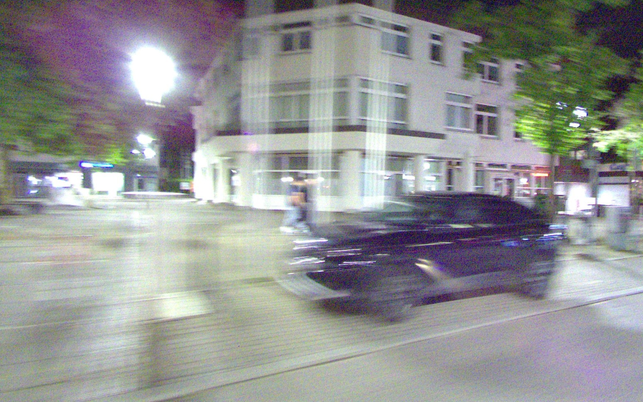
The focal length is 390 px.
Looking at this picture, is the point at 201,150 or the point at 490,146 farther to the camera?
the point at 201,150

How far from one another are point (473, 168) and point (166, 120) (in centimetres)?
2036

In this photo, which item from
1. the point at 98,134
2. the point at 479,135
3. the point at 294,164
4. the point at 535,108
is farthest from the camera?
the point at 479,135

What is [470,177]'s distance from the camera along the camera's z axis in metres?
25.2

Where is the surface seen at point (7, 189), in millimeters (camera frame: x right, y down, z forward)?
(-14112, -518, 18294)

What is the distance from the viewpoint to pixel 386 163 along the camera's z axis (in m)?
24.6

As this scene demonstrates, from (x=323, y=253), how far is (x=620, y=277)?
6.23 m

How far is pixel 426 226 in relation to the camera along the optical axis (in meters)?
4.86

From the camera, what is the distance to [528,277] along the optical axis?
563 centimetres

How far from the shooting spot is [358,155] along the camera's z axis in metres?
21.7

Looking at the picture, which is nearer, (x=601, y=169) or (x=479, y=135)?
(x=479, y=135)

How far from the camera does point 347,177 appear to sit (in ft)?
70.7

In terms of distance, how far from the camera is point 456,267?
4.84 meters

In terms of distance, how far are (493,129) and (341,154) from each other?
12.9 meters

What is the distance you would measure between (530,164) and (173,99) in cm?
2586

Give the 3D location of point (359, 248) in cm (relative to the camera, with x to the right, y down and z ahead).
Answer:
(45, 53, 452)

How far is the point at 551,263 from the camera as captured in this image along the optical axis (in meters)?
5.82

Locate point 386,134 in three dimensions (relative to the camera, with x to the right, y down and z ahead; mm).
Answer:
(3448, -3418, 20664)

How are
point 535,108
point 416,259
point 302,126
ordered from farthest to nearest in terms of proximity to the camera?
point 302,126, point 535,108, point 416,259

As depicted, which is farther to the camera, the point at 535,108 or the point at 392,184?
the point at 392,184

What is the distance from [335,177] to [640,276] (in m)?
16.9

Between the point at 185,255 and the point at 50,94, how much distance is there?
10818 mm

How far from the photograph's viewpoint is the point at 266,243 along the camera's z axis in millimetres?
10561
